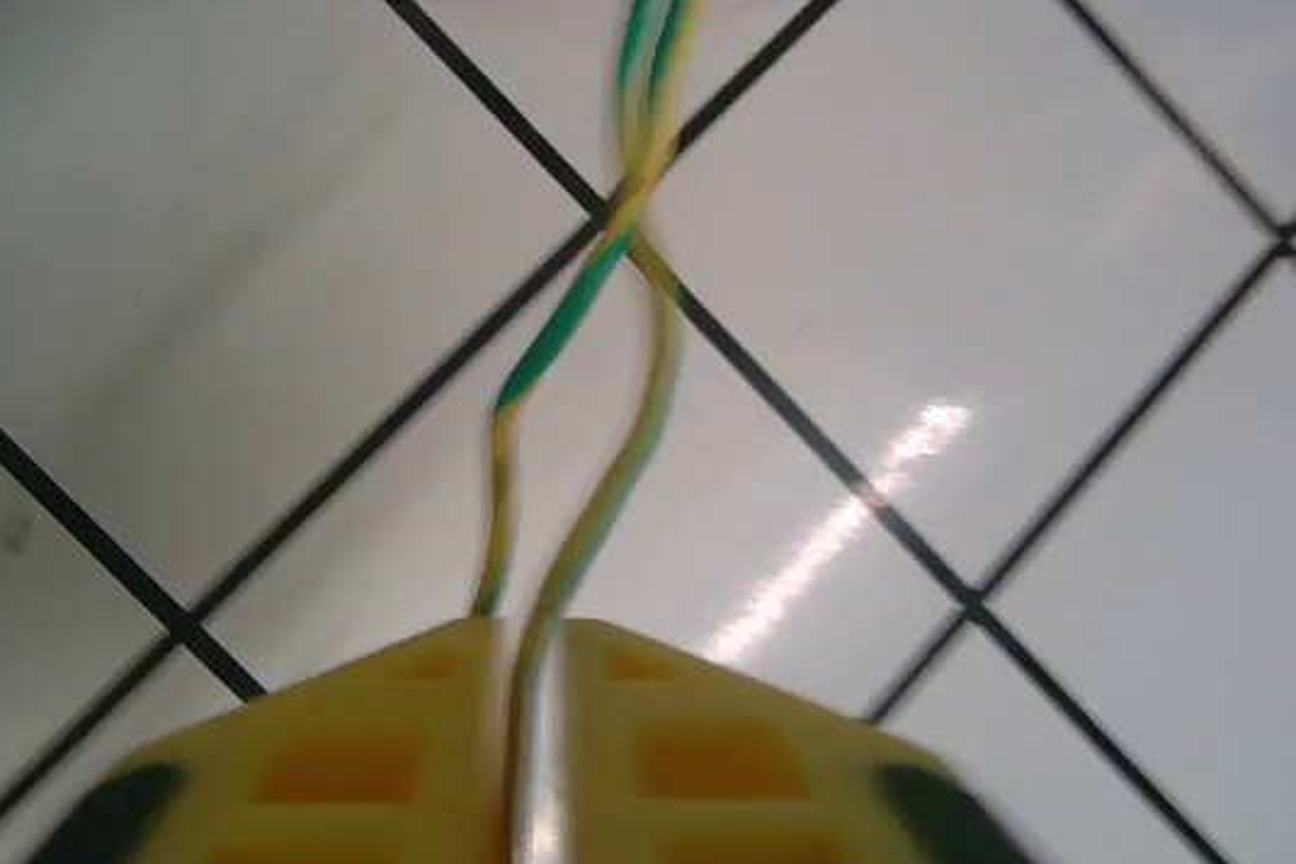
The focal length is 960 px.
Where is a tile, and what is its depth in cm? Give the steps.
Position in the image: (942, 222)
Edges: (788, 57), (1126, 403)
Size in pixels = √((1126 − 788)² + (403 − 57)²) = 484 px
Actual size ≈ 9.4 cm
Depth = focal length × actual size ÷ size in pixels = 960 × 9.4 ÷ 484 = 18.6 cm
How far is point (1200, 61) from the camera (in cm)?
19.2
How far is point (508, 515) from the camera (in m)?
0.166
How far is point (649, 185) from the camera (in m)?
0.173
